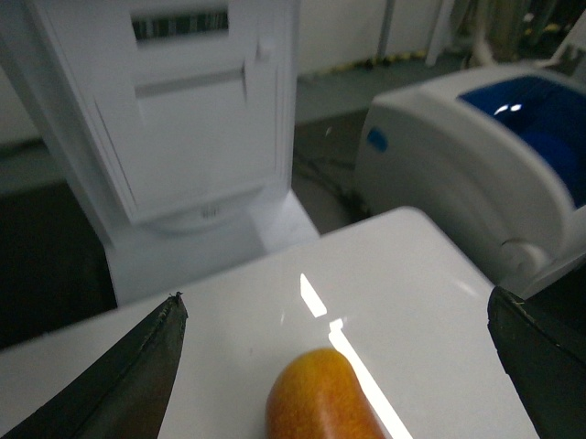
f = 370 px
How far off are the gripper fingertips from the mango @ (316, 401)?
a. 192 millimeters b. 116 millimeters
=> b
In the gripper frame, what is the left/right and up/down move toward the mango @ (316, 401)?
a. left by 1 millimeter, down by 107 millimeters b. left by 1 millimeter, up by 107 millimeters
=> a
